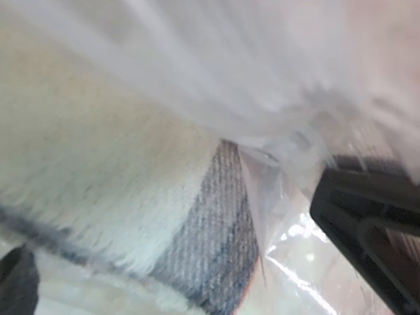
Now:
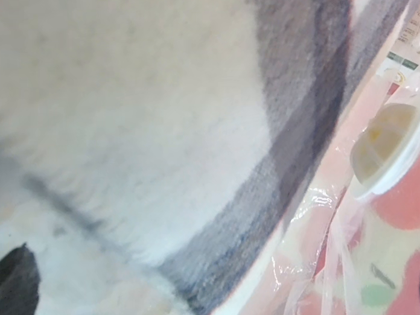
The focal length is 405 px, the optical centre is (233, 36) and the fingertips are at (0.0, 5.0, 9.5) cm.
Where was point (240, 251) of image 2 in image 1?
[236, 245]
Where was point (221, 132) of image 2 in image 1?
[152, 129]
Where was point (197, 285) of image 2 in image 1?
[205, 288]
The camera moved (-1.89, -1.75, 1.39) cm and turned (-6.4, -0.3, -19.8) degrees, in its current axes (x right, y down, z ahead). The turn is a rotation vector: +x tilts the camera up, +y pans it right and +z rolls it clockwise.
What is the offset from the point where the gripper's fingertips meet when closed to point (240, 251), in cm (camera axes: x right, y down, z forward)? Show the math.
Same point in image 1: (236, 245)
Lens distortion: small
Without the rotation = (236, 245) rotated by (6.4, 0.3, 19.8) degrees = (178, 181)
Disparity in y = 181 − 251 = -70 px
Pixels from centre = 181 − 36 = 145 px
Depth = (focal length × move down − pixels from centre × move ahead) ÷ disparity = (405 × (-1.75) − 145 × 1.39) ÷ (-70) = (-708.75 − 201.55) ÷ (-70) = -910.3 ÷ (-70) = 13.0 cm
Right of the camera ≈ 0.2 cm
Down from the camera ≈ 6.5 cm
From the fingertips = (right, down, depth) − fingertips = (0.2, 6.5, 13.0) − (0.0, 5.0, 9.5) = (0.2, 1.5, 3.5) cm
Would closing now pinch that exact spot? no
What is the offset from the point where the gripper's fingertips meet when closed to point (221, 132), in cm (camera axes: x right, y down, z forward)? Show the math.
Same point in image 1: (152, 129)
Lens distortion: small
Without the rotation = (152, 129) rotated by (6.4, 0.3, 19.8) degrees = (137, 51)
Disparity in x = 137 − 221 = -84 px
Pixels from centre = 137 − 233 = -96 px
Depth = (focal length × move right − pixels from centre × move ahead) ÷ disparity = (405 × (-1.89) − (-96) × 1.39) ÷ (-84) = (-765.45 − (-133.44)) ÷ (-84) = -632.01 ÷ (-84) = 7.5 cm
Right of the camera = (x − centre x) × depth ÷ focal length = (221 − 233) × 7.5 ÷ 405 = -0.2 cm
Down from the camera = (y − centre y) × depth ÷ focal length = (132 − 36) × 7.5 ÷ 405 = 1.8 cm
From the fingertips = (right, down, depth) − fingertips = (-0.2, 1.8, 7.5) − (0.0, 5.0, 9.5) = (-0.2, -3.2, -2.0) cm
Would closing now pinch that exact spot? no
